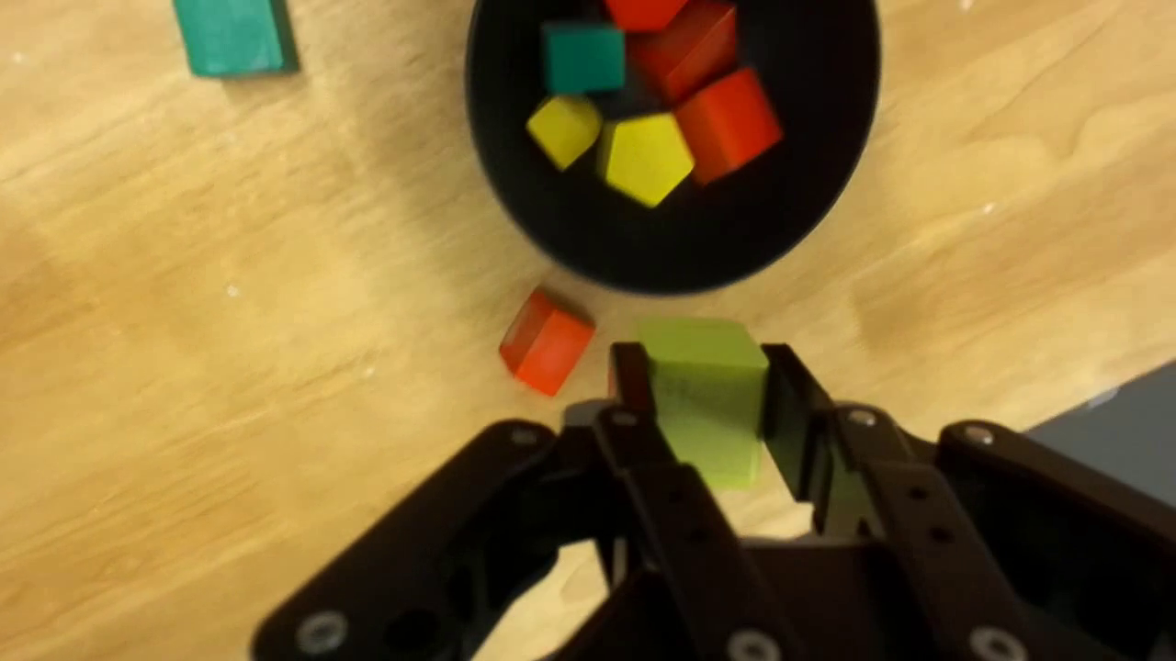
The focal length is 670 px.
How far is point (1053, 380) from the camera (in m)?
0.414
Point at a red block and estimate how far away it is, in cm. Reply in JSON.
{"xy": [729, 125], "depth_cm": 30.4}
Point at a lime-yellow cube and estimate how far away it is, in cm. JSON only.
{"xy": [565, 122], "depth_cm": 30.8}
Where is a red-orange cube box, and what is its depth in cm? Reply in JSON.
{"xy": [548, 336], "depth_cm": 33.0}
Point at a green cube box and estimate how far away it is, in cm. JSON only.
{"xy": [582, 44], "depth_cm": 28.6}
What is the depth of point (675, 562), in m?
0.082
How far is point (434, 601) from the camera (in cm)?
8.3
